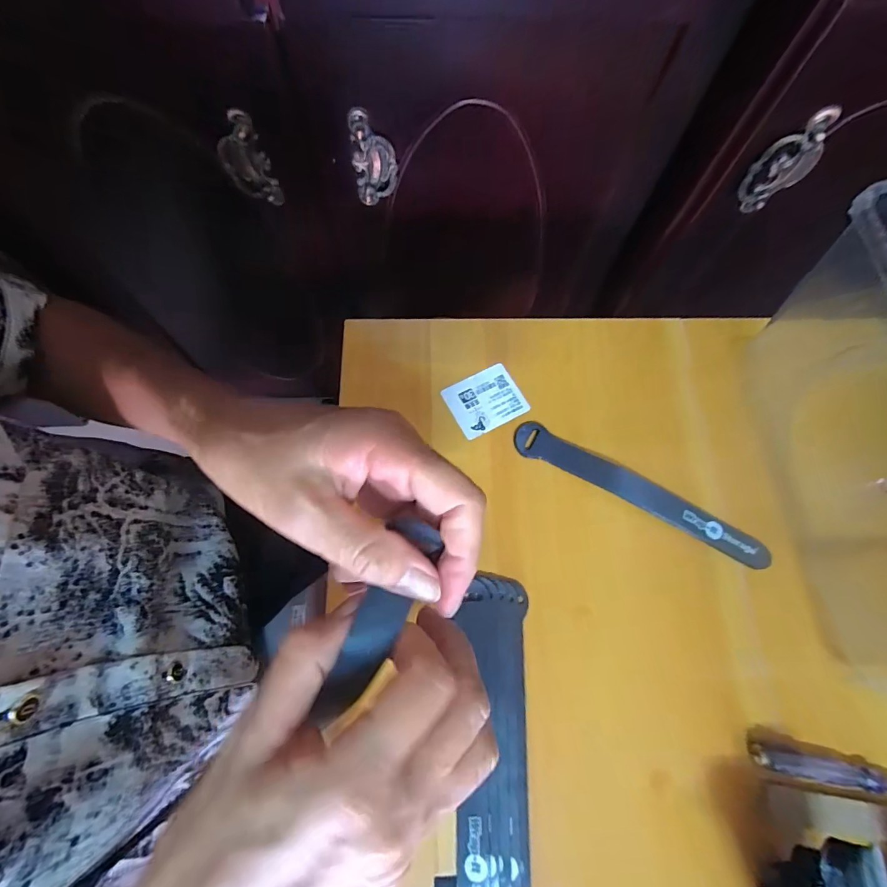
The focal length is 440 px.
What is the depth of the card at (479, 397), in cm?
36.3
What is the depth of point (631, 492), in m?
0.330
